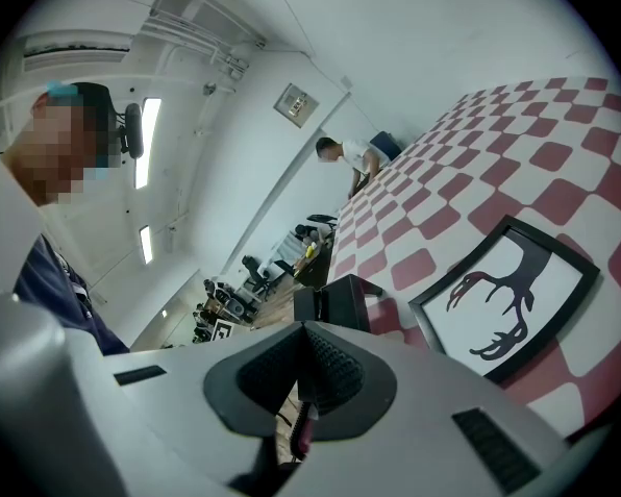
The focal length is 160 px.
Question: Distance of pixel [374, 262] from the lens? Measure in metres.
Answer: Roughly 0.364 m from the viewpoint.

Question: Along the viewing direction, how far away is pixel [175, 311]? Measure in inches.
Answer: I'd say 185.1 in.

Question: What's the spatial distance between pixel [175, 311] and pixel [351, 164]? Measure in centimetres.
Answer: Around 724.8 cm.

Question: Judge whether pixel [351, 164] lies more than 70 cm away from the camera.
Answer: yes

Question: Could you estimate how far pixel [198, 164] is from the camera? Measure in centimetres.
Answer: About 252.8 cm.

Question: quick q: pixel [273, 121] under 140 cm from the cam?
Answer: no

